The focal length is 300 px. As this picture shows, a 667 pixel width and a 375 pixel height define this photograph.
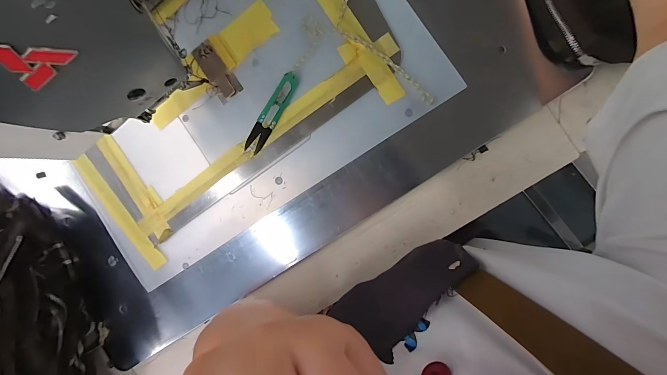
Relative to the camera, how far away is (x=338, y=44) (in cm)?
34.2

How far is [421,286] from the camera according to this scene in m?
0.289

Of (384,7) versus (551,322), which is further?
(384,7)

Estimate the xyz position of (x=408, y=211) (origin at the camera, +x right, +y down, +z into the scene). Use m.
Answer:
(0.090, 0.029, 0.357)

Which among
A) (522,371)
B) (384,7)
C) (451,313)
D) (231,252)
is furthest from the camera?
(231,252)

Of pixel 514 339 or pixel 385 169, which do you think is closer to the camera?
pixel 514 339

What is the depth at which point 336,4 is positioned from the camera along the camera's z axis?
33.9 cm

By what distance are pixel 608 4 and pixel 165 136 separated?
618 mm

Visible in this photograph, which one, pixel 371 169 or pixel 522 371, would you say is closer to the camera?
pixel 522 371

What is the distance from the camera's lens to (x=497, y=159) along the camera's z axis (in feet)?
1.117

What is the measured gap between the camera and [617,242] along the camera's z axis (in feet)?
0.694

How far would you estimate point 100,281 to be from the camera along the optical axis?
428 millimetres

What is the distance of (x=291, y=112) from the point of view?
0.358 meters

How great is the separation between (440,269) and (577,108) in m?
0.238

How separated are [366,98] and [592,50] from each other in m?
0.221

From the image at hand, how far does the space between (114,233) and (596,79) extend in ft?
2.010

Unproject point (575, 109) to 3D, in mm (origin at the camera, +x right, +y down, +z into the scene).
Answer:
(266, -86, 324)

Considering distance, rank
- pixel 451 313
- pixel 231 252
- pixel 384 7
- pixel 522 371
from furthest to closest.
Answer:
pixel 231 252, pixel 384 7, pixel 451 313, pixel 522 371

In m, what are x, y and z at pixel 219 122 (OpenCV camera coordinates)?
(-0.142, -0.081, 0.367)

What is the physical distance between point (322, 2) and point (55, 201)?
462mm

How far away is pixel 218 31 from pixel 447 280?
1.264 ft

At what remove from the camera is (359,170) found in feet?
1.163

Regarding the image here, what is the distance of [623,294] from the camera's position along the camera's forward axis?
17.5cm
